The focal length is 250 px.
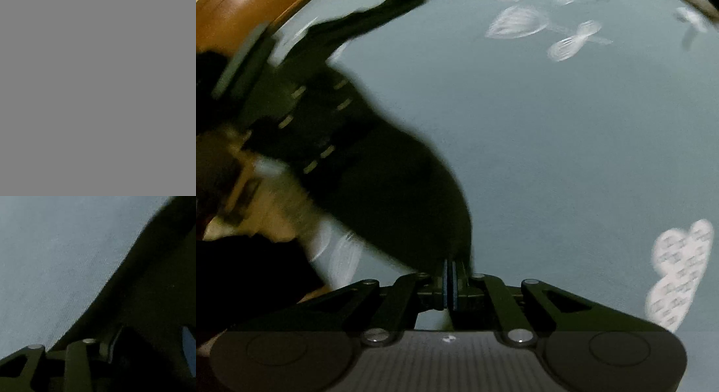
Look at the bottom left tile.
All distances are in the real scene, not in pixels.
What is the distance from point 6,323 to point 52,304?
0.043m

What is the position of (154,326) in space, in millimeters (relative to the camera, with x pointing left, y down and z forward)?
(-37, 22, 163)

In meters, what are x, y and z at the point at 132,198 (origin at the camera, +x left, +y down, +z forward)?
(-0.026, -0.076, 0.189)

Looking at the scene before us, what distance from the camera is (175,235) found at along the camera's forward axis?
6.85 inches

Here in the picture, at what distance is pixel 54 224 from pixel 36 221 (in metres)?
0.020

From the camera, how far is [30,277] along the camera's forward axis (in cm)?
19.6

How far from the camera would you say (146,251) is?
0.177m

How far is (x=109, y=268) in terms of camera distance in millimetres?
180

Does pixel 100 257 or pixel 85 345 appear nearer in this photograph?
pixel 85 345

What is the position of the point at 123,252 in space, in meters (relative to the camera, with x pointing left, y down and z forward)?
(-0.018, -0.030, 0.180)

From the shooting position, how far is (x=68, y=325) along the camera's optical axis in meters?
0.179

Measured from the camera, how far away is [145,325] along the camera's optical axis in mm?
165

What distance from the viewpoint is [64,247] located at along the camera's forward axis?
0.195 metres

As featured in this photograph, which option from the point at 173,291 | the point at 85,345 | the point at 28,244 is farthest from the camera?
the point at 28,244

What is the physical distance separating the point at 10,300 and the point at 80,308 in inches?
2.43

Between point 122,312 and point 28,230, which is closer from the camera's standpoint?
point 122,312

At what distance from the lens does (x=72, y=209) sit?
202mm

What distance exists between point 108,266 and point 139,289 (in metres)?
0.028

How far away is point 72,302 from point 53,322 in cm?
2.1

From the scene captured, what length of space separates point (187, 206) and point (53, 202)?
0.378ft

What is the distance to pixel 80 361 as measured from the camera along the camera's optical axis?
95 mm

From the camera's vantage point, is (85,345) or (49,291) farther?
(49,291)

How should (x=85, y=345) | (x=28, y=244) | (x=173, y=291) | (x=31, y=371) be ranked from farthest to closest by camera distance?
(x=28, y=244) > (x=173, y=291) > (x=85, y=345) > (x=31, y=371)
